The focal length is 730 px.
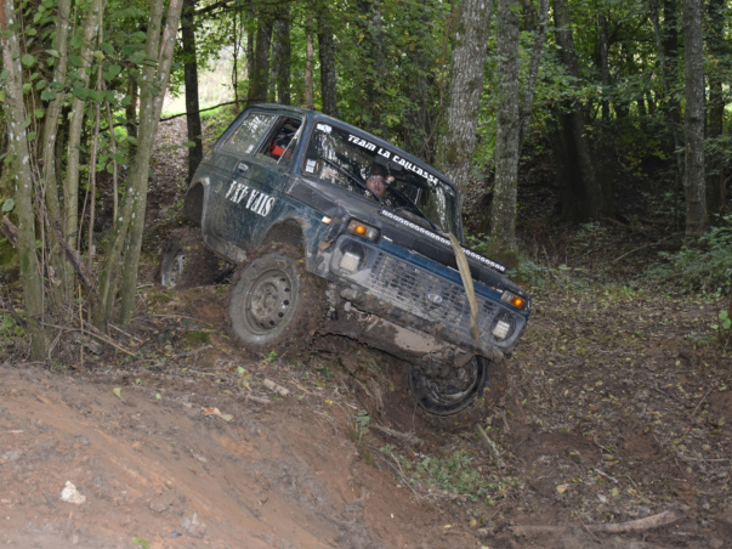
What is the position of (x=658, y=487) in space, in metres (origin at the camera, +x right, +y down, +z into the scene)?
(2.26, 1.65, 5.66)

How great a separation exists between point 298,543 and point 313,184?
10.5ft

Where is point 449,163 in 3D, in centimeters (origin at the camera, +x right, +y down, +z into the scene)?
(107, -141, 926)

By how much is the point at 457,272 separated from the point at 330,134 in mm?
1866

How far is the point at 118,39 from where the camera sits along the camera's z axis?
5.08 m

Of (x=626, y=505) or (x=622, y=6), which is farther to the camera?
(x=622, y=6)

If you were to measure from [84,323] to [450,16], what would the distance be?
8.36m

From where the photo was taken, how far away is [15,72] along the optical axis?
4657 millimetres

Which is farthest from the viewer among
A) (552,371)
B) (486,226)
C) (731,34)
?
(731,34)

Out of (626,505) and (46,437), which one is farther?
(626,505)

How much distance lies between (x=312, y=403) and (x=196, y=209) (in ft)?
10.2

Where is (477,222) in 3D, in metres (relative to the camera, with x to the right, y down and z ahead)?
(2.70, -1.25, 17.62)

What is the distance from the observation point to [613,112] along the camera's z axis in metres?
25.1

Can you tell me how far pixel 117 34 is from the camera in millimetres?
5086

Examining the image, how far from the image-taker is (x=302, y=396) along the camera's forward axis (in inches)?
209

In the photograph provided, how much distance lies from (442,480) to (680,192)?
14.6m

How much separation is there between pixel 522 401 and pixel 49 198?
464 centimetres

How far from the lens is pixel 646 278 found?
13.1 meters

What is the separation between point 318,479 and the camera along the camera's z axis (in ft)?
14.8

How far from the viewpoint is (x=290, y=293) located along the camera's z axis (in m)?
5.55

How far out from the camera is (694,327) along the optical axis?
29.7 ft

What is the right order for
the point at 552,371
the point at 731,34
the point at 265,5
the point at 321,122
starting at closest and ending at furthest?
1. the point at 321,122
2. the point at 552,371
3. the point at 265,5
4. the point at 731,34
